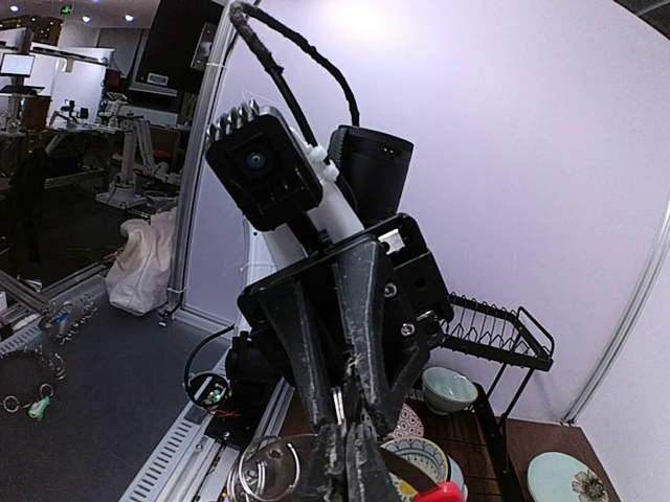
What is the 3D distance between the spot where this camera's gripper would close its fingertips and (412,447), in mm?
434

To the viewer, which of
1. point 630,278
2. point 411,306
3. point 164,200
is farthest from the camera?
point 164,200

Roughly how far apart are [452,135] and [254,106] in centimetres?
54.3

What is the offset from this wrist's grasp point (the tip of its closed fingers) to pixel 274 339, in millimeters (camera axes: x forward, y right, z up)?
(80, -34, 9)

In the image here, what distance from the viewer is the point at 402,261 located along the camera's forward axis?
0.574 feet

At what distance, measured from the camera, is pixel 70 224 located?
2.489 m

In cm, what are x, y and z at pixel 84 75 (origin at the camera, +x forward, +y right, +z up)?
(289.0, -280.7, 189.4)

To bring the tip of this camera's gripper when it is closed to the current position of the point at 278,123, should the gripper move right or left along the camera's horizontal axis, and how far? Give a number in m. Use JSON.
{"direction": "left", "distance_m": 0.025}

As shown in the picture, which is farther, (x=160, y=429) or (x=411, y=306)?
(x=160, y=429)

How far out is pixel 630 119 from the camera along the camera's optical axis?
1.747 ft

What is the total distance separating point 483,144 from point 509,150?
5.3cm

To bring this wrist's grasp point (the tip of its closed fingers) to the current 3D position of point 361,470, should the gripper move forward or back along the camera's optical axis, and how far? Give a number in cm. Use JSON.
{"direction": "back", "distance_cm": 2.5}

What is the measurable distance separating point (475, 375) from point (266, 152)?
74.4 centimetres

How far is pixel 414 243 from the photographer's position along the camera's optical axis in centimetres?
17.3

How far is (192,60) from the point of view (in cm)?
66.3

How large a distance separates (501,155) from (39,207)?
94.96 inches

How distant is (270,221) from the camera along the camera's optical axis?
5.98 inches

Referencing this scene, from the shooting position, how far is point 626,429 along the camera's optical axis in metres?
0.520

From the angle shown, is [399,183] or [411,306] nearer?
[411,306]

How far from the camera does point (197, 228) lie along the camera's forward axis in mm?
695

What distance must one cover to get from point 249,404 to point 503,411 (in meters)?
0.589

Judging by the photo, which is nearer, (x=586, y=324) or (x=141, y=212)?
(x=586, y=324)

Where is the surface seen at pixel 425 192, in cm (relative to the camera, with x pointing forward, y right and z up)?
(62.7, 15.6, 10.0)

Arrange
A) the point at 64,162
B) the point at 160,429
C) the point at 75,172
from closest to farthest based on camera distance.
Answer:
the point at 160,429
the point at 64,162
the point at 75,172

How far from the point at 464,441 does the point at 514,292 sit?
0.312 m

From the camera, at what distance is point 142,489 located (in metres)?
0.328

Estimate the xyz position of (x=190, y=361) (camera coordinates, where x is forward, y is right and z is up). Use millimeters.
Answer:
(589, -273, -207)
